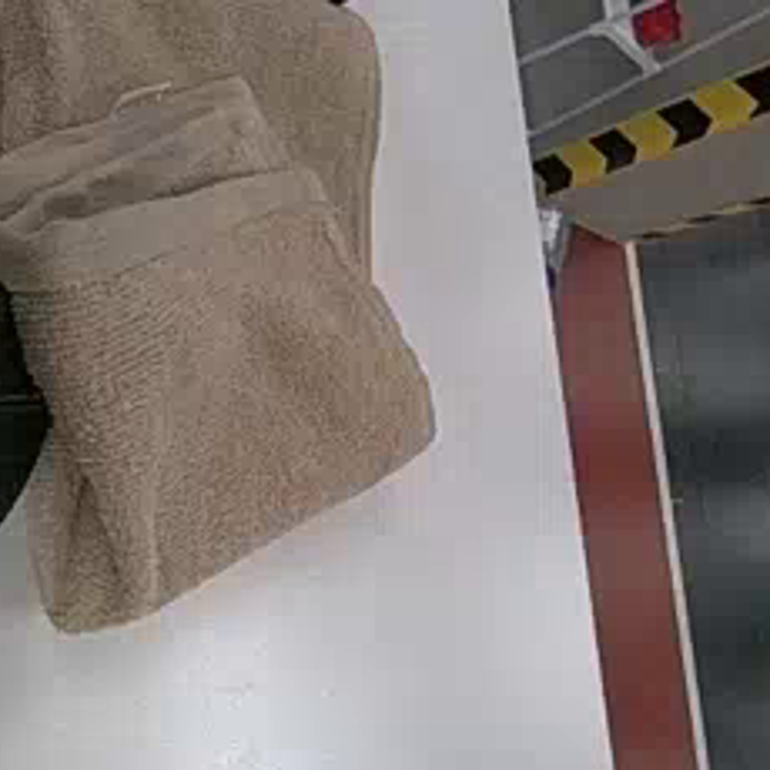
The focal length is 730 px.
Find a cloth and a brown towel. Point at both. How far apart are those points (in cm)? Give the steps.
Cloth: at (225, 366), depth ~ 23.9 cm
Brown towel: at (61, 55), depth ~ 24.6 cm
Gap across the image ~ 12.1 cm
Depth gap = 24.6 - 23.9 = 0.7 cm
Total distance = sqrt(gap across the image**2 + depth gap**2) = sqrt(12.1**2 + 0.7**2) = 12.1 cm
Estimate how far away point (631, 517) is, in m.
2.563
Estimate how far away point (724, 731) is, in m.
2.789
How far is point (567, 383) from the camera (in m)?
2.393
